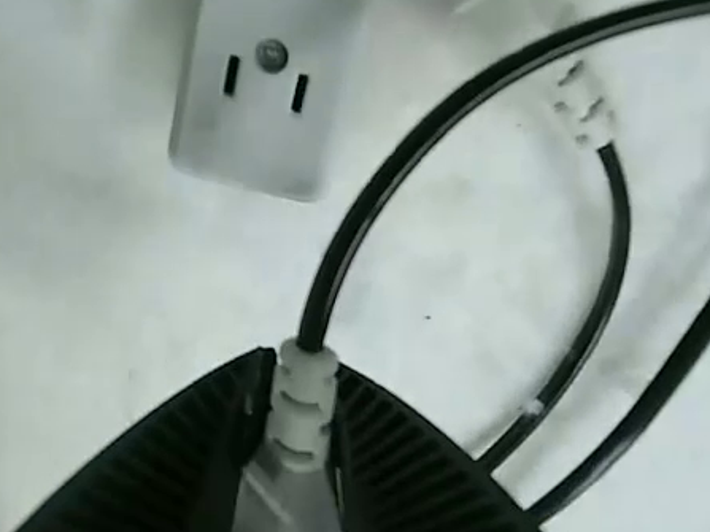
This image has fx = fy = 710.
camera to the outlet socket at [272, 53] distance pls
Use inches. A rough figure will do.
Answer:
Depth: 5 inches.
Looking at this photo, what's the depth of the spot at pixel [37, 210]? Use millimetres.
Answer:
Around 159 millimetres.
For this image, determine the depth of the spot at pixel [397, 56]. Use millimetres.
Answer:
Its depth is about 142 millimetres.
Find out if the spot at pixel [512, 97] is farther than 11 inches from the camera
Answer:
No
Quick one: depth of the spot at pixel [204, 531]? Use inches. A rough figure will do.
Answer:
Approximately 4 inches.
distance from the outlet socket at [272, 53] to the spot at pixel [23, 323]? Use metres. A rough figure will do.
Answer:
roughly 0.10 metres
